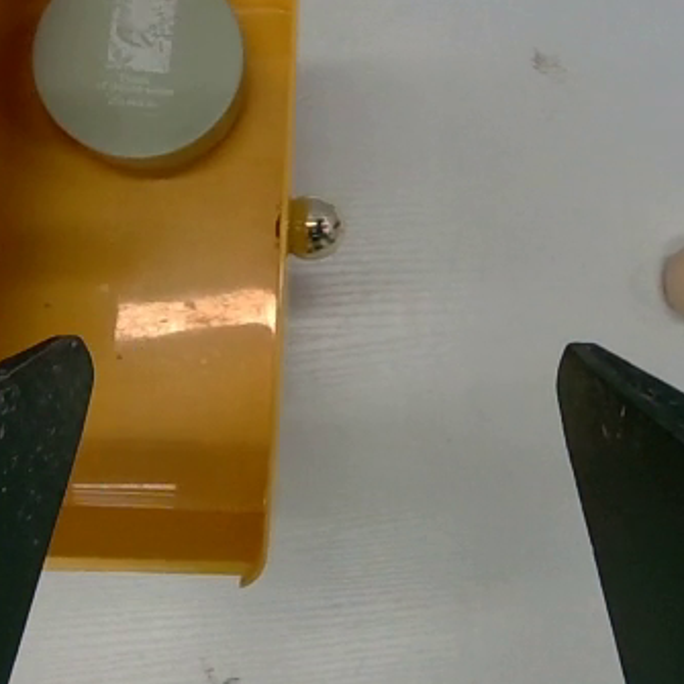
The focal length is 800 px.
Q: From the camera's view, does the round compact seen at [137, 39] add to the count of things on the gripper's left side?
A: yes
Q: If the round compact slid straight away from the gripper, which way would it move across this image, left or right?
A: left
